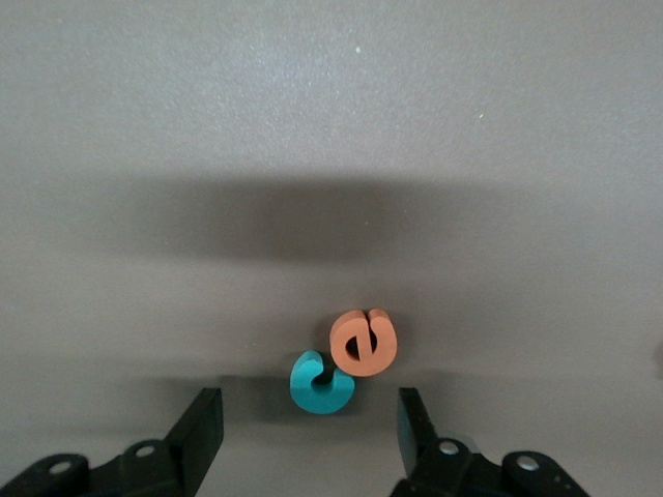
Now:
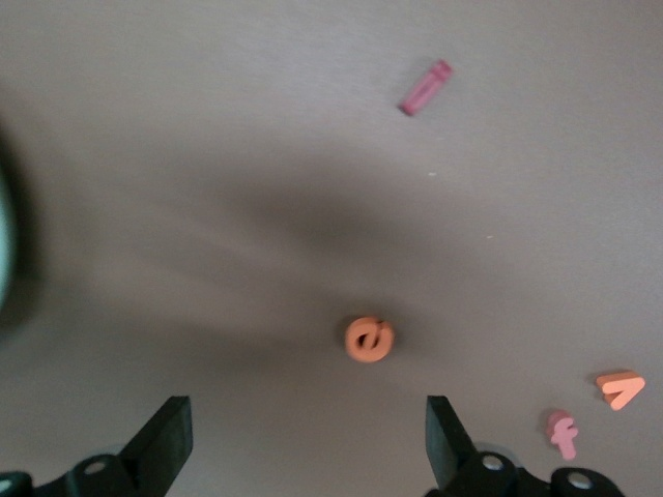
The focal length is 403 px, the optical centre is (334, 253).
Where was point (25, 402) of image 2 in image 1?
out of view
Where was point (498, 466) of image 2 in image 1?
on the gripper
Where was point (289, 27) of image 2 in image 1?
out of view
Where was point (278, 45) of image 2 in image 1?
out of view
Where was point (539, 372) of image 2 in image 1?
[629, 293]
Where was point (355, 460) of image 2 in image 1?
out of view
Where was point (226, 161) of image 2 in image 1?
[53, 145]
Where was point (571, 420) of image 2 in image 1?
out of view
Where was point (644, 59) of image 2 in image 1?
out of view
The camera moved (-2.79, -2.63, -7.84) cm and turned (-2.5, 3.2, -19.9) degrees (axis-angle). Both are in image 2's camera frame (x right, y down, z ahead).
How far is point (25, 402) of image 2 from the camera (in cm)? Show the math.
Same point in image 1: out of view, so can't triangulate
Depth by eye ≈ 24.9 cm
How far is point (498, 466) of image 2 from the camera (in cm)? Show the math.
Same point in image 1: it moves with the camera, so can't triangulate
Depth by eye ≈ 10.1 cm
